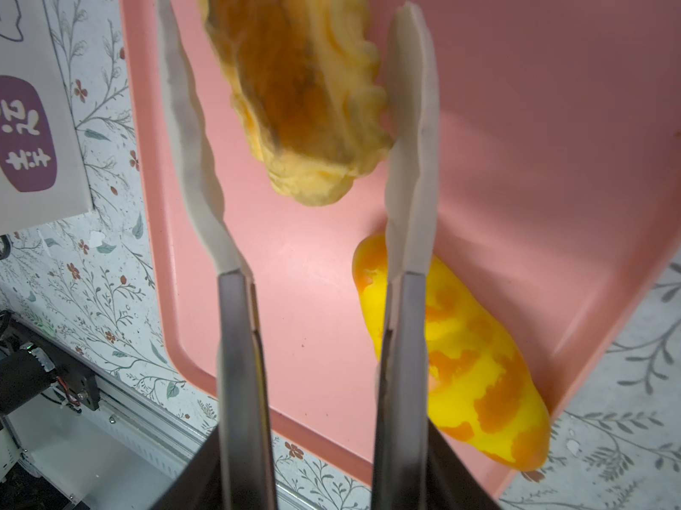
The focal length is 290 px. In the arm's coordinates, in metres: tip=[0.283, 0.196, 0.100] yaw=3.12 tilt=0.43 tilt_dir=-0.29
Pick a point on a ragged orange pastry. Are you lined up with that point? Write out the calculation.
Ragged orange pastry: at (299, 60)
Spot straight below the gripper: (367, 319)
Offset right in the image: about -0.017 m
Offset up in the image: about 0.100 m
Image right, in the arm's axes = (cos(yaw), sin(yaw)) = (cos(3.12), sin(3.12)) = (-1.000, 0.022)
Image up, in the arm's axes = (-sin(yaw), cos(yaw)) = (-0.022, -1.000)
Move = offset right * image right + offset up * image up = -0.017 * (-1.000, 0.022) + 0.100 * (-0.022, -1.000) = (0.015, -0.100) m
New position = tip + move = (0.283, 0.196) + (0.015, -0.100) = (0.298, 0.096) m
Distance to move = sqrt(0.015^2 + (-0.100)^2) = 0.101 m
Lined up (within 0.02 m)? 0.101 >= 0.02, so no
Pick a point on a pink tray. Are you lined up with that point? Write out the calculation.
Pink tray: at (588, 121)
Spot straight below the gripper: (367, 319)
Offset right in the image: about 0.074 m
Offset up in the image: about 0.085 m
Image right, in the arm's axes = (cos(yaw), sin(yaw)) = (cos(3.12), sin(3.12)) = (-1.000, 0.022)
Image up, in the arm's axes = (-sin(yaw), cos(yaw)) = (-0.022, -1.000)
Move = offset right * image right + offset up * image up = 0.074 * (-1.000, 0.022) + 0.085 * (-0.022, -1.000) = (-0.076, -0.083) m
New position = tip + move = (0.283, 0.196) + (-0.076, -0.083) = (0.207, 0.113) m
Distance to move = sqrt((-0.076)^2 + (-0.083)^2) = 0.113 m
Lined up (within 0.02 m)? 0.113 >= 0.02, so no
